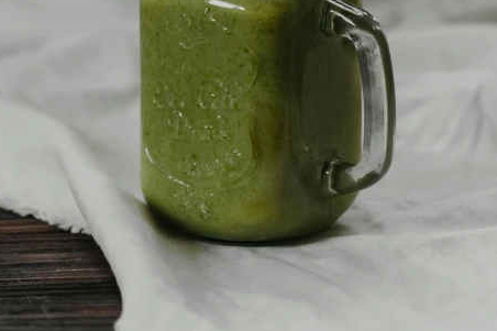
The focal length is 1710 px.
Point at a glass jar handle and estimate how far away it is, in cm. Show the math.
Position in the image: (372, 97)
Edges: (359, 7), (367, 187)
Span in the image = √((367 − 359)² + (187 − 7)²) = 180 px
Real span ≈ 7.0 cm
Depth = focal length × real span ÷ span in the image = 1710 × 7.0 ÷ 180 = 66.5 cm
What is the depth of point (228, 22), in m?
0.656
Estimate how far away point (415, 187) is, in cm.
75.0
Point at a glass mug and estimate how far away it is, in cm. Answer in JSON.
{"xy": [260, 74], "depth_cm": 65.4}
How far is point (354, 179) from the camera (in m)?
0.671
